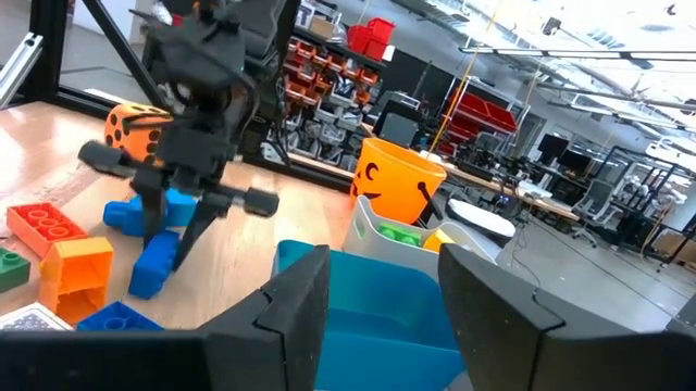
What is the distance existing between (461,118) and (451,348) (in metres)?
4.150

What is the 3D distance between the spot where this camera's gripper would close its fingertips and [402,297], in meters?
0.310

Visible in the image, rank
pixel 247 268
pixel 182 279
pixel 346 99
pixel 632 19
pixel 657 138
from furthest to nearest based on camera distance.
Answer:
pixel 657 138 → pixel 632 19 → pixel 346 99 → pixel 247 268 → pixel 182 279

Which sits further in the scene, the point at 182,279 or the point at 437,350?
the point at 182,279

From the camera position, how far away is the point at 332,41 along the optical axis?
81.98 inches

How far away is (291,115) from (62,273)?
2.116 m

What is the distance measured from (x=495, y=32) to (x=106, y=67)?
4474 mm

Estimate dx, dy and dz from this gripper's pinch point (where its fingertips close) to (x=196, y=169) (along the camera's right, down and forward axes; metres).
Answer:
(-0.147, -0.043, 0.206)

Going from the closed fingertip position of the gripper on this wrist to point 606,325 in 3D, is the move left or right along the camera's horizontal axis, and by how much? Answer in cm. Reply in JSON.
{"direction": "right", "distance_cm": 3.3}

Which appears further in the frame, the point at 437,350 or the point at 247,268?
the point at 247,268

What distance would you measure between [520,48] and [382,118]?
127.01 inches

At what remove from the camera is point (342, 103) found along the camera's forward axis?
2.226m

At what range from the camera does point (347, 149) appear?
240.2 centimetres

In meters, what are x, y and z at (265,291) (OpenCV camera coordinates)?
(-0.017, 0.019, 0.072)

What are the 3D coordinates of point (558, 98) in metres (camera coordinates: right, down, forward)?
(2.767, -1.313, 4.632)

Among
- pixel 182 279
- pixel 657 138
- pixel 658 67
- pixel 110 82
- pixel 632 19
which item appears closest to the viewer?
pixel 182 279

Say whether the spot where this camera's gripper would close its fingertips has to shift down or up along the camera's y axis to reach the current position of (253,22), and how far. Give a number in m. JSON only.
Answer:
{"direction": "up", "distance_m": 0.210}

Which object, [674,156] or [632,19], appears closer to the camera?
[632,19]

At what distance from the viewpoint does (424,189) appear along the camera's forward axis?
0.634 m

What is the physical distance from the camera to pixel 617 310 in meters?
3.134

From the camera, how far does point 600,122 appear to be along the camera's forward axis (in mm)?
4632

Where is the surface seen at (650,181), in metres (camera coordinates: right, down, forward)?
(4.023, -0.208, 4.661)

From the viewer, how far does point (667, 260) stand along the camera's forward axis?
15.786 feet

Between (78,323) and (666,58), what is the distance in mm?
5444

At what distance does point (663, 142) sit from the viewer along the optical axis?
458.9cm

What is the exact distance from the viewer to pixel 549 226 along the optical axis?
4.931 metres

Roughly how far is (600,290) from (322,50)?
11.433 ft
